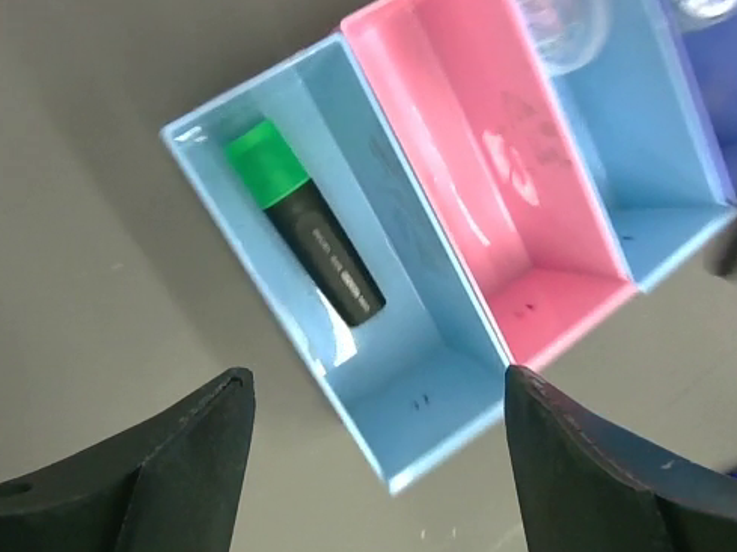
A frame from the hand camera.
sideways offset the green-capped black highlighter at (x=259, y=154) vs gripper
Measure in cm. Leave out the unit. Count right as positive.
-5.2
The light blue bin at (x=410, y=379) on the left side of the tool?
no
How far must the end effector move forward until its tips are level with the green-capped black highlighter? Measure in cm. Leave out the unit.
13.6
